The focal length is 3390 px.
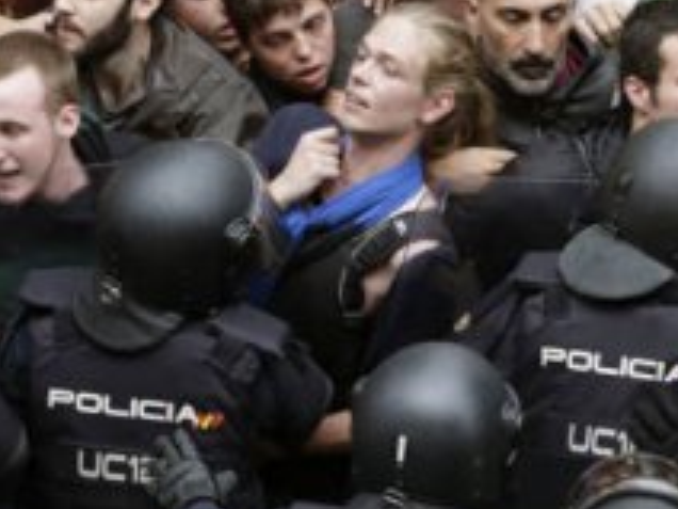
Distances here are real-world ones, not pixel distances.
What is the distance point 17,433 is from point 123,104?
5.01 feet

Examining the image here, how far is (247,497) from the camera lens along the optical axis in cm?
719

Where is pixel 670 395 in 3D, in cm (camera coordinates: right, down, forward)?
(69, 29, 706)

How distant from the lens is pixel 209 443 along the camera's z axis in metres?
7.09

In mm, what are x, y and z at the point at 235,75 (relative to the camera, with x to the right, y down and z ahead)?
(-260, -447, 8461)

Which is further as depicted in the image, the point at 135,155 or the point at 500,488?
the point at 135,155

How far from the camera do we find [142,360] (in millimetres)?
7067

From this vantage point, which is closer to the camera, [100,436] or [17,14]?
[100,436]

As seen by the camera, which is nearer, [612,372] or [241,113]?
[612,372]

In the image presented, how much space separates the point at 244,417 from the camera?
23.4ft

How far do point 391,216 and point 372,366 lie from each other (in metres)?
0.34

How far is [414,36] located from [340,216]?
467 millimetres

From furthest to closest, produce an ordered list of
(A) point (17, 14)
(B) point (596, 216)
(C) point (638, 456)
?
(A) point (17, 14) > (B) point (596, 216) > (C) point (638, 456)

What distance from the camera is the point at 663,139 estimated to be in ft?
23.3

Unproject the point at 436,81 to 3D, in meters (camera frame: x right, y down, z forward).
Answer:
(0.22, -0.40, 7.78)

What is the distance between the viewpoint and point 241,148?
7.74m

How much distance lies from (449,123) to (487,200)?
8.5 inches

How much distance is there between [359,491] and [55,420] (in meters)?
1.08

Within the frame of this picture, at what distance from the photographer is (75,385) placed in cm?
711

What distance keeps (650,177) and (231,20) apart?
1860 millimetres

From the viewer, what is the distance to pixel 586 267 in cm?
708

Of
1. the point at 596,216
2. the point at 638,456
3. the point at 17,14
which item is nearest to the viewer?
the point at 638,456

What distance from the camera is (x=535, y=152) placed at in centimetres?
797
